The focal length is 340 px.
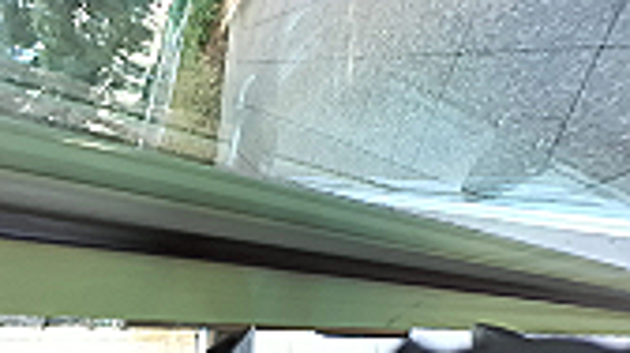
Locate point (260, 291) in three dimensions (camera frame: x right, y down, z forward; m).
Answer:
(-0.028, 0.060, 0.176)

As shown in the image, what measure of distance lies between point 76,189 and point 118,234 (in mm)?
27

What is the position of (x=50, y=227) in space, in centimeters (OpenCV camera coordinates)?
(-10.7, 2.1, 13.8)

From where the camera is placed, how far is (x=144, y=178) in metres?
0.171

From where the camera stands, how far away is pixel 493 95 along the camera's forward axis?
111.2cm

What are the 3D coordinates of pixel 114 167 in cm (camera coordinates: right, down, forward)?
(-9.9, -0.5, 16.7)

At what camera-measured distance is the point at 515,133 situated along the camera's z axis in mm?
1029

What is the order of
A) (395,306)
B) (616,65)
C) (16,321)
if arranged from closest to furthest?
(16,321), (395,306), (616,65)

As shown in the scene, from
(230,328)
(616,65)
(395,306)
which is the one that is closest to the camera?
(230,328)

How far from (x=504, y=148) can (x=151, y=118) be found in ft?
3.529

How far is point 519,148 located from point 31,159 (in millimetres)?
1142

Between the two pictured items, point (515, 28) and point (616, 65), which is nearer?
point (616, 65)

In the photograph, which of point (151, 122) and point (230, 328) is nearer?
point (230, 328)

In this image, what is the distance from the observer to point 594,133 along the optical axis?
0.863m

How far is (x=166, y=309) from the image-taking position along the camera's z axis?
0.513 ft

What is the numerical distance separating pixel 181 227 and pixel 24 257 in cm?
5.9

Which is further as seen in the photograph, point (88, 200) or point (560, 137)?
point (560, 137)

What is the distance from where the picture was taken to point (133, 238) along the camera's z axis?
0.151 meters

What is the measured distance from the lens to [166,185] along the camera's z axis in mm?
173

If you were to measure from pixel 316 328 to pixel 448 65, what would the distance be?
1281 mm

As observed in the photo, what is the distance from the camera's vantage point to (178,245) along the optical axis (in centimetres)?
15.9

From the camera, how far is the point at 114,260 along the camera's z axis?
5.84 inches

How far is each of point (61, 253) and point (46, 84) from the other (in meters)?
0.139
